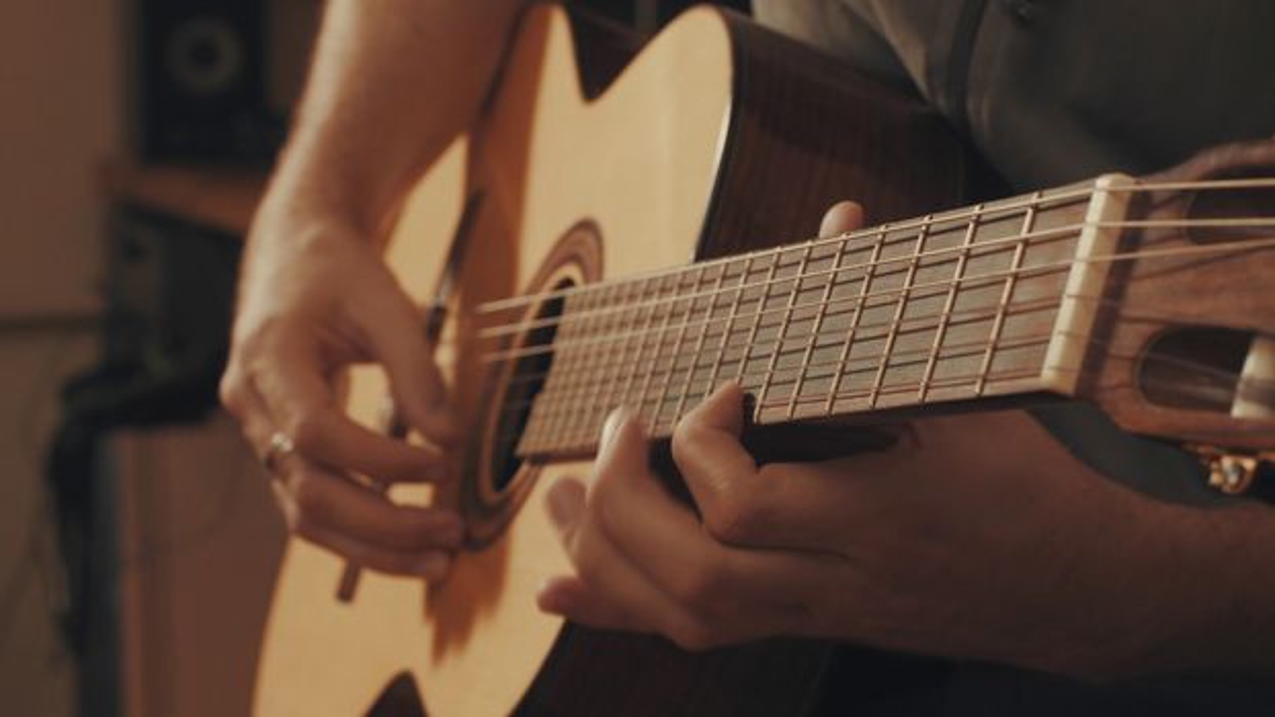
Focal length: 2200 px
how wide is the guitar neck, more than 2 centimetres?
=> Yes
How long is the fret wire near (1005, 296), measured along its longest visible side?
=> 5.2 centimetres
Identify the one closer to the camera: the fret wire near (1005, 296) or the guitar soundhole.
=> The fret wire
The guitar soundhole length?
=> 8.1 centimetres
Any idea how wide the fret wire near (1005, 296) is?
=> 0.3 centimetres
